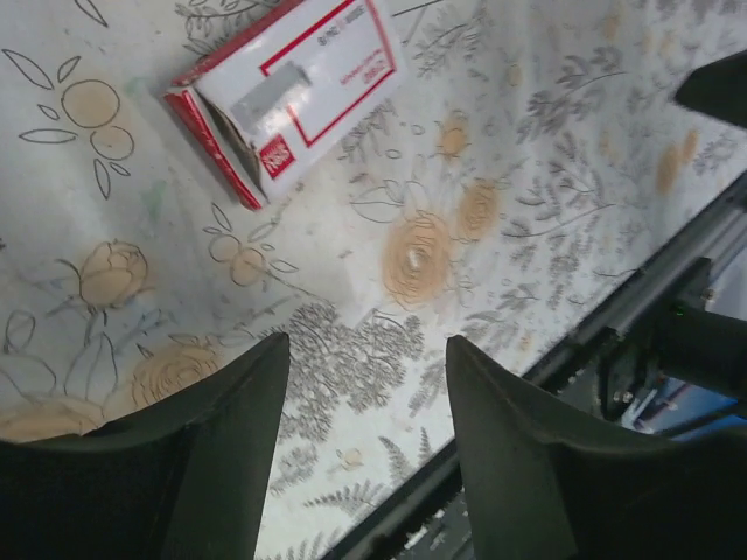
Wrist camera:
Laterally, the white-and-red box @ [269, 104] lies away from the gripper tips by 2.6 cm left.
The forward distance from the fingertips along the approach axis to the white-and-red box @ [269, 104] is 3.8 cm.
